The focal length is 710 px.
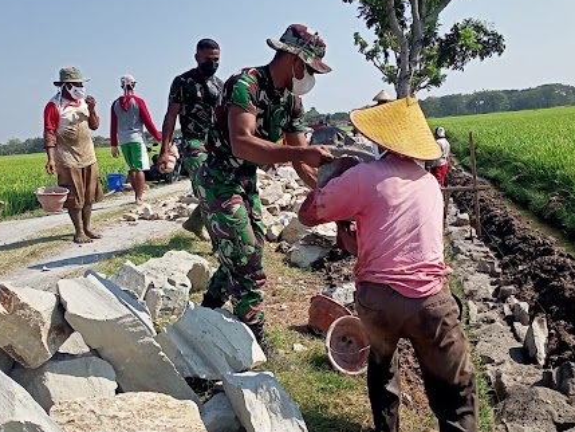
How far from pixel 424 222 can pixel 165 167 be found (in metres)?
4.07

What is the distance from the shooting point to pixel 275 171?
16152 mm

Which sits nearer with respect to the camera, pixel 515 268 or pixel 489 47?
pixel 515 268

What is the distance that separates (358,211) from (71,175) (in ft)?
19.2

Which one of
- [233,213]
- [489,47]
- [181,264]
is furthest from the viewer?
[489,47]

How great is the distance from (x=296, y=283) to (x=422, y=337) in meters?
3.98

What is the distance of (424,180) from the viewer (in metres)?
3.13

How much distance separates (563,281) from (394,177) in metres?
4.91

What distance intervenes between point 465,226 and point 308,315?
6.33 m

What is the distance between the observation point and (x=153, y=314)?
16.2ft

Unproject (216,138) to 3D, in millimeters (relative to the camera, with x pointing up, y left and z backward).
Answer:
(459, 426, -4297)

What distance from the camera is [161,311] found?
5012mm

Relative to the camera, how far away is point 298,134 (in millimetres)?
4390

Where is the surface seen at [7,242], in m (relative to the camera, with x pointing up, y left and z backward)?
(-0.35, 3.79, -9.54)

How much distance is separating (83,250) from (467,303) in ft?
14.6

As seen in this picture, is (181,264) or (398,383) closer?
(398,383)

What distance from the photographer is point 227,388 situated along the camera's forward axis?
3500 mm

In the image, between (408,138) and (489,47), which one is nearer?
(408,138)

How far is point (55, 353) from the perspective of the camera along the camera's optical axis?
367 cm

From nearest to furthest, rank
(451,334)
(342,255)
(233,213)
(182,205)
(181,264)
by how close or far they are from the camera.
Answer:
(451,334)
(233,213)
(181,264)
(342,255)
(182,205)

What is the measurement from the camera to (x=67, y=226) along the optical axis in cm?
1039

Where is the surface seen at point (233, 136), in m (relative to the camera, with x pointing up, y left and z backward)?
(0.43, 0.29, -3.88)

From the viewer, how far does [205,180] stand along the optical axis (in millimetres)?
4331
